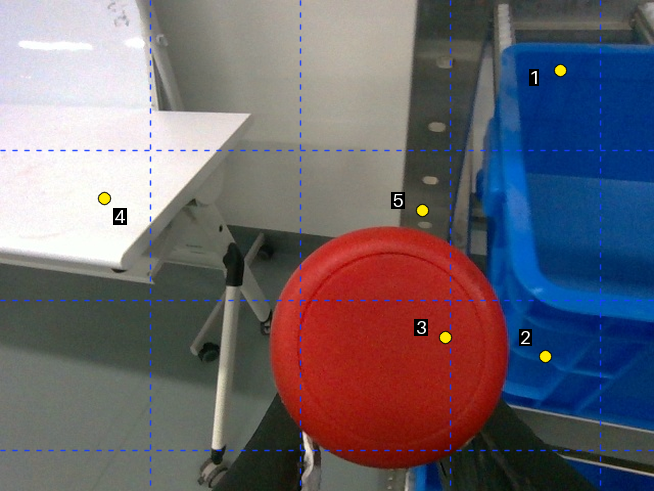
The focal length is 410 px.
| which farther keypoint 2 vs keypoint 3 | keypoint 2 |
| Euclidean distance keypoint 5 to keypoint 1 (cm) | 21.9 |
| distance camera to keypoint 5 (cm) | 39.3 |
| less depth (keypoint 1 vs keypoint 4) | keypoint 1 |
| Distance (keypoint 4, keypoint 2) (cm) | 68.6 |
